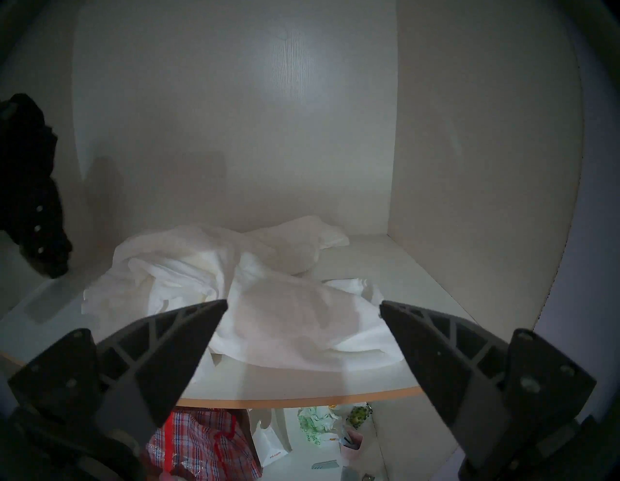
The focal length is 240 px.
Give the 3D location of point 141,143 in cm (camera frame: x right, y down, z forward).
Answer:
(-46.9, -26.5, 60.6)

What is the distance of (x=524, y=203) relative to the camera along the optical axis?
0.262m

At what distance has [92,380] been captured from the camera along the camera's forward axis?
4.4cm

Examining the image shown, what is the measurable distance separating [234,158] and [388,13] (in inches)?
22.65

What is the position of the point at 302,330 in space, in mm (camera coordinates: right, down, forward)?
(-5, 112, 277)

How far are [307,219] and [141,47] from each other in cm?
65.9

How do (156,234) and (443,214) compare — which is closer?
(156,234)

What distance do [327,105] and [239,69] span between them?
24.7 centimetres

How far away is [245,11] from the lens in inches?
19.82

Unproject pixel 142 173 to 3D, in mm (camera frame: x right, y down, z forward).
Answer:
(-480, -185, 636)

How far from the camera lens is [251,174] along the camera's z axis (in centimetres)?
65.6

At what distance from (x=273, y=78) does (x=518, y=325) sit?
28.13 inches

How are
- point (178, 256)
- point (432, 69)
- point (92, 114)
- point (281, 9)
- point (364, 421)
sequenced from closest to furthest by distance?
1. point (178, 256)
2. point (432, 69)
3. point (281, 9)
4. point (92, 114)
5. point (364, 421)

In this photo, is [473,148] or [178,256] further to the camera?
[473,148]

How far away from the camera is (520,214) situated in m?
0.269

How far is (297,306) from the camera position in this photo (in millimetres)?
297

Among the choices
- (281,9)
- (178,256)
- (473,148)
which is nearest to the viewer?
(178,256)

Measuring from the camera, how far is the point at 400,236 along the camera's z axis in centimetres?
64.8

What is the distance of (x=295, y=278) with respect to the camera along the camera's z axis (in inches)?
13.39

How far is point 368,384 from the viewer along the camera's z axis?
0.871 feet

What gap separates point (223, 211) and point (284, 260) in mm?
298

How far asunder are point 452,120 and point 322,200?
0.386 metres

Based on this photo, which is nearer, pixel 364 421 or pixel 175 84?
pixel 175 84
